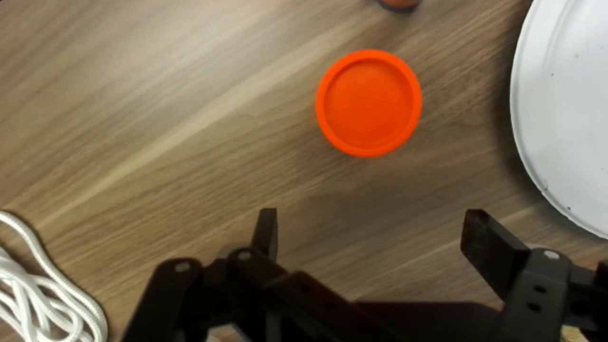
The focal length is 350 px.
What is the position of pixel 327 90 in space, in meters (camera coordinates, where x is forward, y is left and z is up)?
(0.168, -0.010, 0.040)

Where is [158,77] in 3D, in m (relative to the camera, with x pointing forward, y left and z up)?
(0.225, 0.095, 0.062)

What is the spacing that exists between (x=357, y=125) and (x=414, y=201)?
0.091 m

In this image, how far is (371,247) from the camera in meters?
0.249

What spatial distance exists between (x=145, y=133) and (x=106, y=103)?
0.031 metres

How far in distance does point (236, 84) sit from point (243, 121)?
0.024 metres

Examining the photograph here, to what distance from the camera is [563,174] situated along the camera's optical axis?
8.33 inches

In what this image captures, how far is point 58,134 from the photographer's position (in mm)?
240

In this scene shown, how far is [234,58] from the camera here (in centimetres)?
21.8

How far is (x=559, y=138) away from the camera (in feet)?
0.707

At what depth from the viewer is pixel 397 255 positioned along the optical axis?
25.0 centimetres

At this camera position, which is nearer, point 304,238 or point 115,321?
point 304,238

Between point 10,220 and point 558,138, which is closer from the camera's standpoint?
point 558,138

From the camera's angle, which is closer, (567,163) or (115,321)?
(567,163)

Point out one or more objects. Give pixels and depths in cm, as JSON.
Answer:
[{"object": "orange lid", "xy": [368, 104], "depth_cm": 17.0}]

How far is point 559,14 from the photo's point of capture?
0.183 meters

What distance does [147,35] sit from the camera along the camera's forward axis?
21.8 cm

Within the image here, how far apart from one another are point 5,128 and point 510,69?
0.334 m
